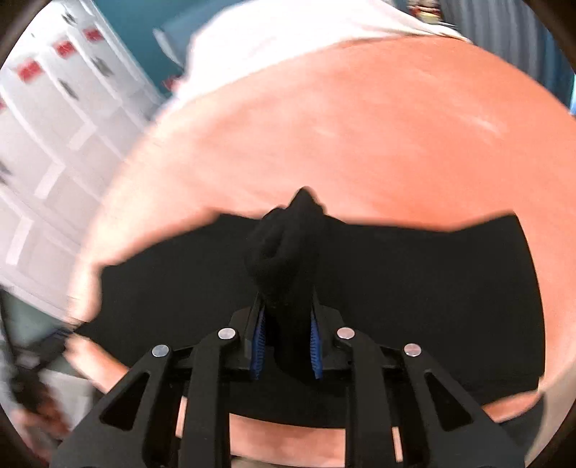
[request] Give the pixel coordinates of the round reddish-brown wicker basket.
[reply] No round reddish-brown wicker basket in view, so I can't say.
[request] Any black pants in view? Yes or no?
[reply] Yes
[request] is the spot at pixel (x=282, y=52) nearer to camera compared to the spot at pixel (x=400, y=359)
Yes or no?
[reply] No
